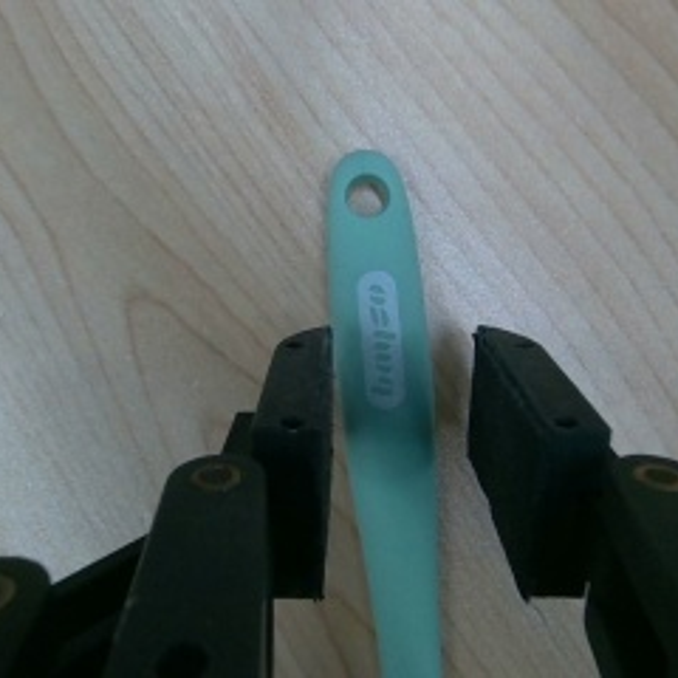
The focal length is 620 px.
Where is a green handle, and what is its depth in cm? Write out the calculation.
Position in the image: (385, 411)
Edge pixels: (347, 418), (434, 410)
Size in pixels = √((434 - 347)² + (418 - 410)²) = 87 px
Real size ≈ 1.4 cm
Depth = focal length · real size / size in pixels = 620 · 1.4 / 87 = 10.0 cm
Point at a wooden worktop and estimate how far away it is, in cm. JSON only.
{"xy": [9, 213], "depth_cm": 11.8}
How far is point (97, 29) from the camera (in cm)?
11.7
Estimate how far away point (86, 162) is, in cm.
11.8
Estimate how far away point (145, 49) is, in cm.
11.7
